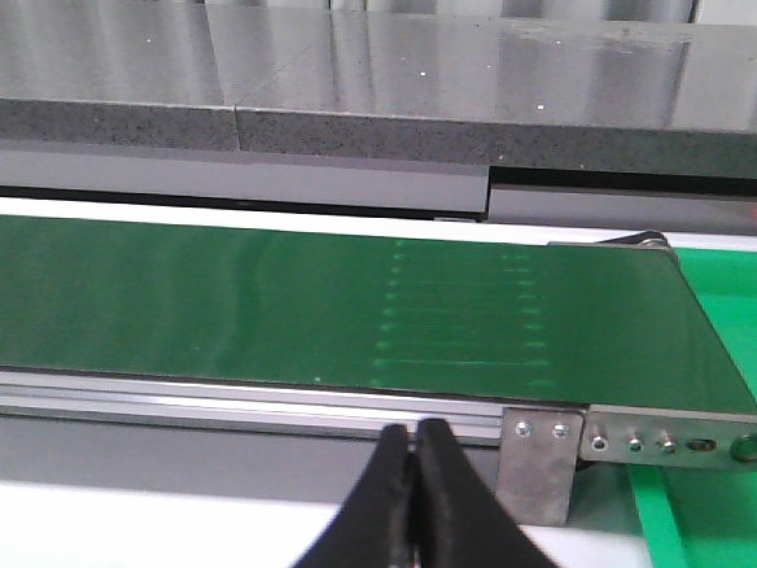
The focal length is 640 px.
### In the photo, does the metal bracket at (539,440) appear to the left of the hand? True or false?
False

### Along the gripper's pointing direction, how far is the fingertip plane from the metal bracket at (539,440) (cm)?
It's 13.9 centimetres.

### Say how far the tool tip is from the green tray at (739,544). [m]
0.243 metres in a straight line.

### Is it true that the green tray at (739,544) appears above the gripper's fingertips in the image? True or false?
False.

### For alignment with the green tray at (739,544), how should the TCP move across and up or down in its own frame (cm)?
Shift 14.6 centimetres to the right and 13.8 centimetres down.

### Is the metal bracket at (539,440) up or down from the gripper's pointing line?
The gripper should go down.

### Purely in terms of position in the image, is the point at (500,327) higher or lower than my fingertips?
The point at (500,327) is higher in the image.

